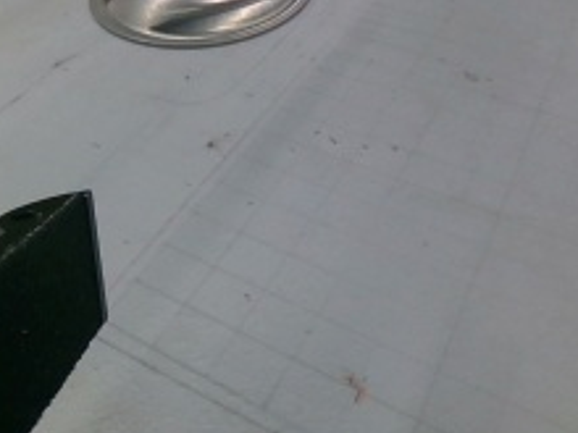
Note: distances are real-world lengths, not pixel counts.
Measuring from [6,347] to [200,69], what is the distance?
267 mm

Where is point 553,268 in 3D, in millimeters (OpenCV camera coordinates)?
(106, 21, 224)

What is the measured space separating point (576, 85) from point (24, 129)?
11.45 inches

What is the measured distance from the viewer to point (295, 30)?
0.341 metres

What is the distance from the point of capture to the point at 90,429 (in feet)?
0.635

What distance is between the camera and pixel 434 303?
0.217 m

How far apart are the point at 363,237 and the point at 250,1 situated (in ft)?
0.642

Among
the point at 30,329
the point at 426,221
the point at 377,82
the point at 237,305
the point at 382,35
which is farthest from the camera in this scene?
the point at 382,35

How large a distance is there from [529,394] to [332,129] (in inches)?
5.90

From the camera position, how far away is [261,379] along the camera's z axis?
202 millimetres

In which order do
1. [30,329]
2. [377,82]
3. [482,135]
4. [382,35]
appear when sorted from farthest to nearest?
[382,35] → [377,82] → [482,135] → [30,329]

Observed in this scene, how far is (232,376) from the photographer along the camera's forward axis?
0.203 meters

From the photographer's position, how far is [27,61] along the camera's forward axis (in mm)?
331

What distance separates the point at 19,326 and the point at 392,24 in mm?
313

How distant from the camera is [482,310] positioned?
21.4 cm

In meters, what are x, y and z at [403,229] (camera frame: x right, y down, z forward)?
(0.049, 0.005, 0.241)

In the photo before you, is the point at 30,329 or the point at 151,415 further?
the point at 151,415

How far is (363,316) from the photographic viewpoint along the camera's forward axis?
21.5 cm

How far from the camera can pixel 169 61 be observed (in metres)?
0.326

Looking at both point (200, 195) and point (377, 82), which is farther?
point (377, 82)

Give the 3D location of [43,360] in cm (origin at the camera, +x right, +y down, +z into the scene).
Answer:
(-3.3, 1.9, 8.0)

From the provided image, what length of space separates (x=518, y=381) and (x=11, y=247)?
0.174m

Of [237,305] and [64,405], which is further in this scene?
[237,305]
